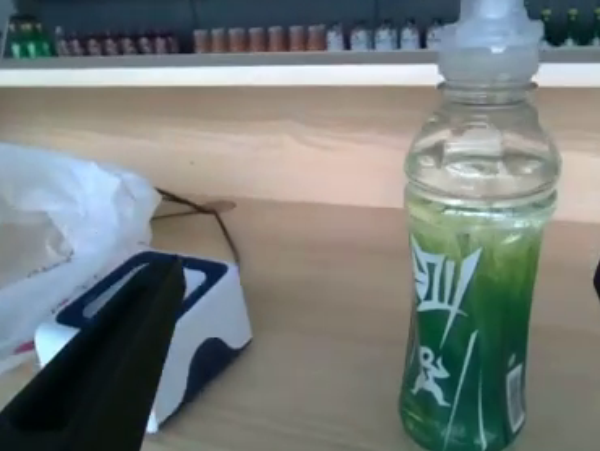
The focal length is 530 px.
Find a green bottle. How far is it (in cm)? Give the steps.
Location: (475, 309)
Opposite edges: (409, 232), (544, 235)
Size in the image = √((544 − 409)² + (235 − 232)²) = 135 px
Actual size ≈ 5.8 cm
Distance from the camera = focal length × actual size ÷ size in the image = 530 × 5.8 ÷ 135 = 22.8 cm
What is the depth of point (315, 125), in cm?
61.9
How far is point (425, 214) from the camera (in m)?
0.23
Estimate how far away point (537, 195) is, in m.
0.22
